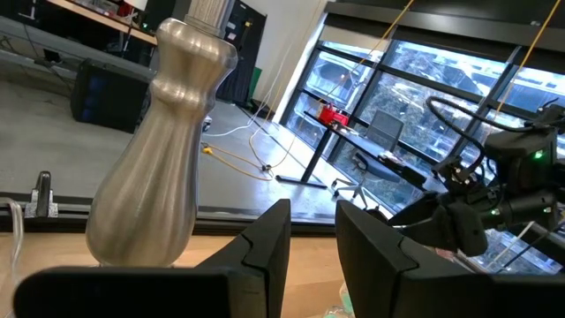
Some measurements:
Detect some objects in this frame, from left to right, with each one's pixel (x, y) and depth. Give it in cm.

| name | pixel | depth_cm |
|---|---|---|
| black metal clamp | [41, 205] | 29.2 |
| black speaker box | [106, 95] | 236.8 |
| silver metal lamp base | [144, 212] | 16.0 |
| yellow extension cord | [207, 148] | 300.0 |
| black cabinet | [244, 29] | 303.4 |
| red toolbox | [328, 114] | 279.9 |
| black office chair | [385, 130] | 345.2 |

